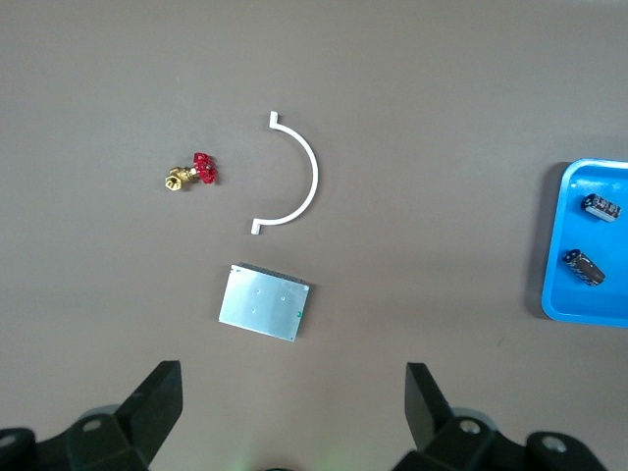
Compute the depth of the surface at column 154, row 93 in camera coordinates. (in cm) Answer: Around 61.7 cm
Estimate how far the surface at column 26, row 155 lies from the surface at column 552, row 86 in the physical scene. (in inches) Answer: Around 34.3 in
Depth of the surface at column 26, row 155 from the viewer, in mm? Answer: Around 633 mm
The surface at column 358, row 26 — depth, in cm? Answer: Around 59.7 cm
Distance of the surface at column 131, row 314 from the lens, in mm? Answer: Around 663 mm
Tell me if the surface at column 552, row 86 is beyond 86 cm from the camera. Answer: No
